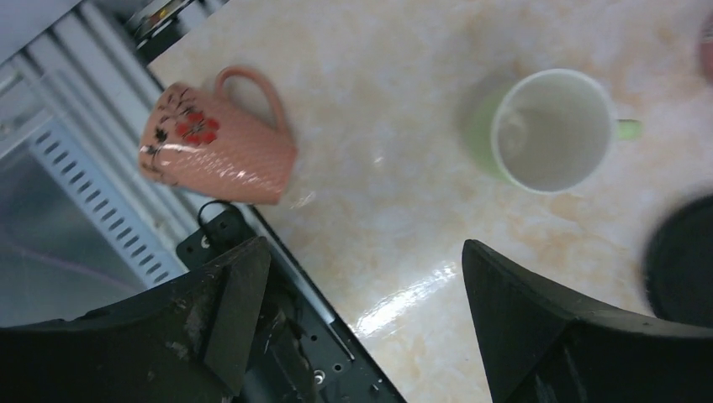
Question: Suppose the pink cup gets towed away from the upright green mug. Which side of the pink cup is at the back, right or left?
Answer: Right

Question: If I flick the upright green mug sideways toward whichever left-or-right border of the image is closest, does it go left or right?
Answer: Right

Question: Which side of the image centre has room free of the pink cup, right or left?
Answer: Right

